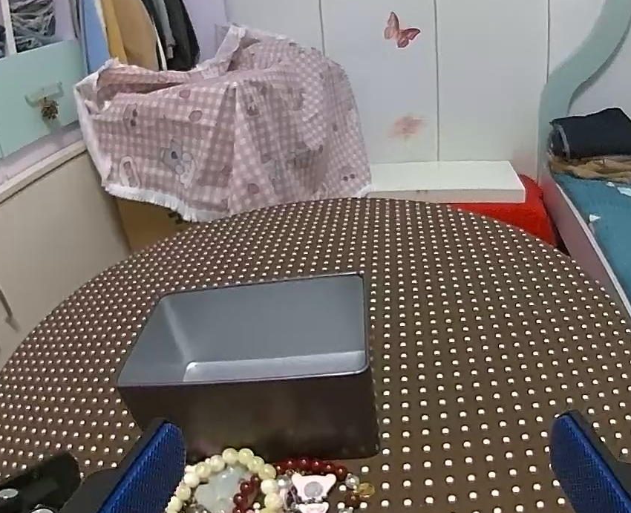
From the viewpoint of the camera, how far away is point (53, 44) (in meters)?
1.01

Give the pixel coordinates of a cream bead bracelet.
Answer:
[223, 505]

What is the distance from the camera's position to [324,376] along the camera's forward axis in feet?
0.71

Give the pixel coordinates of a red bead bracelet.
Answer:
(297, 508)

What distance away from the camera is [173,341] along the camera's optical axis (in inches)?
12.64

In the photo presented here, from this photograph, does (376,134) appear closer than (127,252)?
No

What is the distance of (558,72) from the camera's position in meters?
1.38

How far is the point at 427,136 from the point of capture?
1.64m

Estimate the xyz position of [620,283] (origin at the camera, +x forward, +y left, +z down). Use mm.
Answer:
(836, -657, 46)

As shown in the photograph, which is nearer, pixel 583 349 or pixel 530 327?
pixel 583 349

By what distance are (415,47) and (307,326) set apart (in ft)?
4.79

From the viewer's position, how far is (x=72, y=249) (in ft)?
3.39

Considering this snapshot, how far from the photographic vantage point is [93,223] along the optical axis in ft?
3.62

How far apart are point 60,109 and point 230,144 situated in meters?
0.53

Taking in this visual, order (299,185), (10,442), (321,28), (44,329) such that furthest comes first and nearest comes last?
(321,28), (299,185), (44,329), (10,442)

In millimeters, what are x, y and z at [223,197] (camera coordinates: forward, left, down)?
(1014, 208, -134)

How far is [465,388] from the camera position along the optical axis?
0.28 meters

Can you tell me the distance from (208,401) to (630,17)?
1757mm

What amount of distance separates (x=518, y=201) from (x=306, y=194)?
668 millimetres
